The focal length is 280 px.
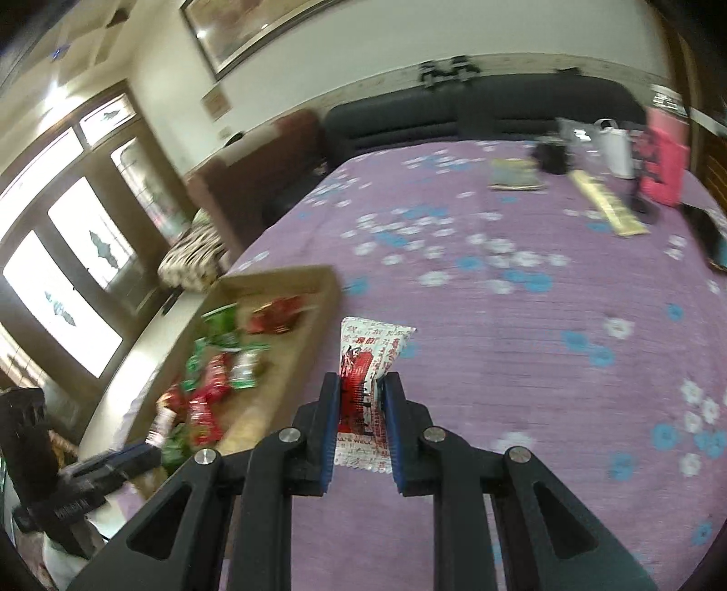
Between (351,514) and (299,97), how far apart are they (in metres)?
2.133

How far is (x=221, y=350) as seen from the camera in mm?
297

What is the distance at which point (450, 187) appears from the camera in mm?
395

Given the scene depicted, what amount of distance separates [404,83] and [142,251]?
2876mm

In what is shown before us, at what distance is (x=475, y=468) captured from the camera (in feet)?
0.201

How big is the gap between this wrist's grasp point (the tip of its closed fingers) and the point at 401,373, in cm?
9.8

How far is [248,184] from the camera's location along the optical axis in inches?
49.52

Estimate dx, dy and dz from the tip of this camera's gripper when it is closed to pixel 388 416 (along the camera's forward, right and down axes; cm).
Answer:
(-3.4, 0.9, 0.3)

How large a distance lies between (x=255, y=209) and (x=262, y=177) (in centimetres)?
18.0

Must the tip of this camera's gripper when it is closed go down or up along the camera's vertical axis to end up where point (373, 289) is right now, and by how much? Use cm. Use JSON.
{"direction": "up", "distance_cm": 5.5}

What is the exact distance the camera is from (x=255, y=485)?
5.6 centimetres

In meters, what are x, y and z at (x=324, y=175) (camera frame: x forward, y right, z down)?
(1.410, -0.205, -0.726)

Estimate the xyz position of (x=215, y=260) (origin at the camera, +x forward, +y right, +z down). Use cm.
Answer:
(157.0, -91.9, -29.5)

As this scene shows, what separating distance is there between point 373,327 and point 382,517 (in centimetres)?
13.3

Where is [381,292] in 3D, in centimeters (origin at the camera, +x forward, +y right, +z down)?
(29.2, 2.0, -1.6)

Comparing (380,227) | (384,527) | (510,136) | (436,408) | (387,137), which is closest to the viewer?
(384,527)

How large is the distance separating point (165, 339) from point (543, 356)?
258.8cm

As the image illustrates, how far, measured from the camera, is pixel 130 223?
207.1 centimetres

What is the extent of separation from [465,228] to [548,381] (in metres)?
0.208

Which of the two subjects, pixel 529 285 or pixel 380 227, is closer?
pixel 529 285

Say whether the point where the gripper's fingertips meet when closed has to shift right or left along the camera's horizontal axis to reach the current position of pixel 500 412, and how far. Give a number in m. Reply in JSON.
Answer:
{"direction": "right", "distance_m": 0.096}

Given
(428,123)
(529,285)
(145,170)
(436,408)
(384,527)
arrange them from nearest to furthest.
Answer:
(384,527) < (436,408) < (529,285) < (428,123) < (145,170)

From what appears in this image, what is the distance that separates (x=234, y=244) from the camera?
4.426 ft

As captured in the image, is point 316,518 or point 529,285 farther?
point 529,285

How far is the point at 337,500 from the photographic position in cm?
16.5

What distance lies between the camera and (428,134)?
1.182m

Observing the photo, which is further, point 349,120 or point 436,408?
point 349,120
